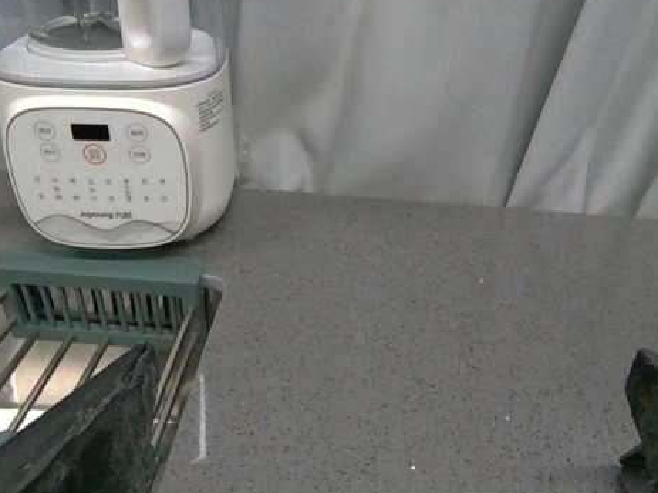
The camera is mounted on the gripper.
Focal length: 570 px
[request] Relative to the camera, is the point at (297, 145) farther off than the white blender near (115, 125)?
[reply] yes
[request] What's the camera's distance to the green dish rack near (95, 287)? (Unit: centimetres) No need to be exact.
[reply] 53 centimetres or so.
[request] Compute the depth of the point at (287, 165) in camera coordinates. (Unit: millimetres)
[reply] Around 707 millimetres.
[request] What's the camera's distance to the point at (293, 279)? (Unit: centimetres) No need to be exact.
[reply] Around 54 centimetres.
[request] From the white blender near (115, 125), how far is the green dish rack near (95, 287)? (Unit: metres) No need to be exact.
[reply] Looks like 0.16 metres.
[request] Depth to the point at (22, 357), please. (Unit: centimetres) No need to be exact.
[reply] About 51 centimetres.
